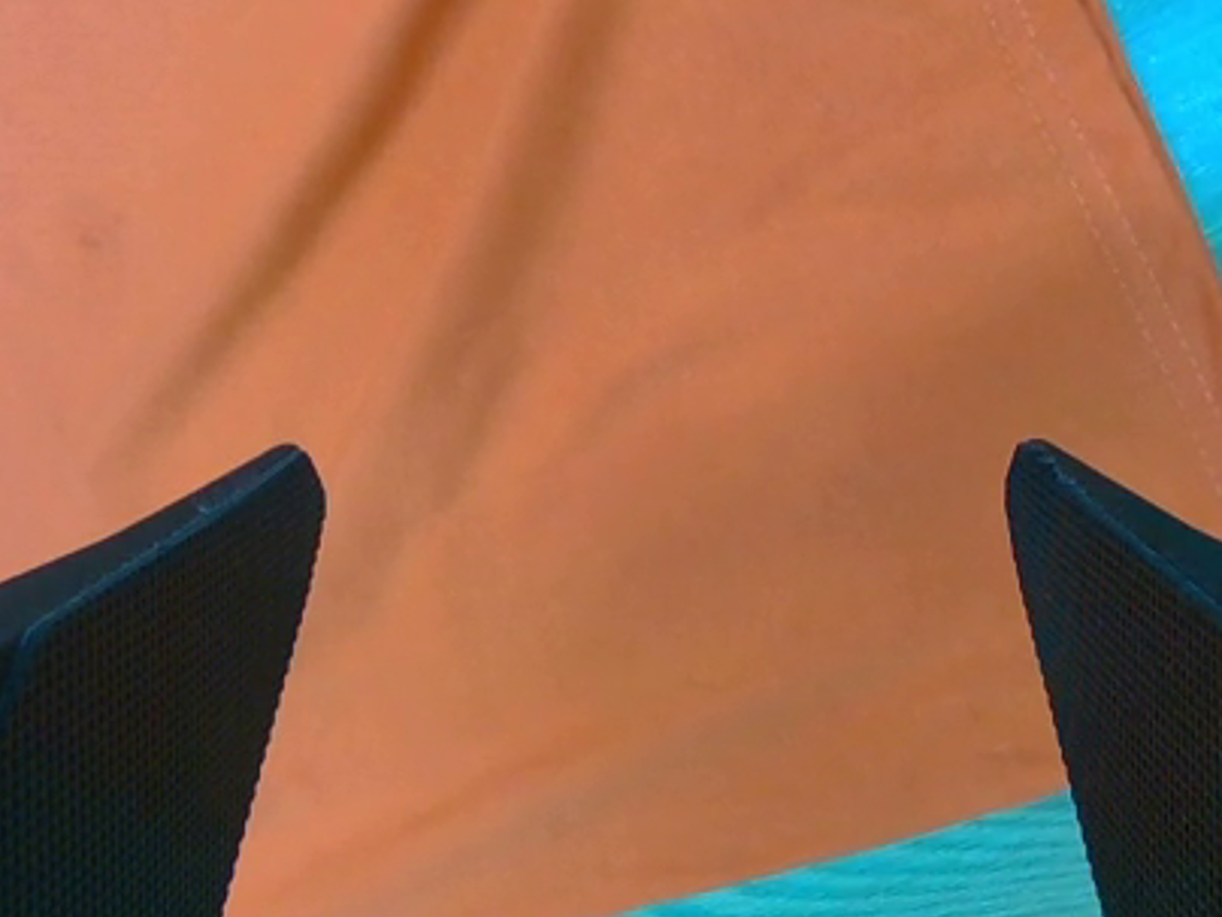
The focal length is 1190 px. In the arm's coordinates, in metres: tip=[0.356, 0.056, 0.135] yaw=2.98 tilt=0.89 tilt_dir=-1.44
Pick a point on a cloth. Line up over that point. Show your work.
Cloth: pixel (497, 46)
Going straight down, the gripper lands at: (861, 391)
Error right in the picture: about -0.086 m
Error up in the picture: about 0.081 m
Picture right, in the arm's axes = (cos(yaw), sin(yaw)) = (cos(2.98), sin(2.98)) = (-0.987, 0.161)
Picture up, in the arm's axes = (-sin(yaw), cos(yaw)) = (-0.161, -0.987)
Move = error right * picture right + error up * picture up = -0.086 * (-0.987, 0.161) + 0.081 * (-0.161, -0.987) = (0.072, -0.094) m
New position = tip + move = (0.356, 0.056) + (0.072, -0.094) = (0.428, -0.038) m
Distance to move = sqrt(0.072^2 + (-0.094)^2) = 0.118 m
Lined up to begin with (within 0.02 m)? 0.118 >= 0.02, so no
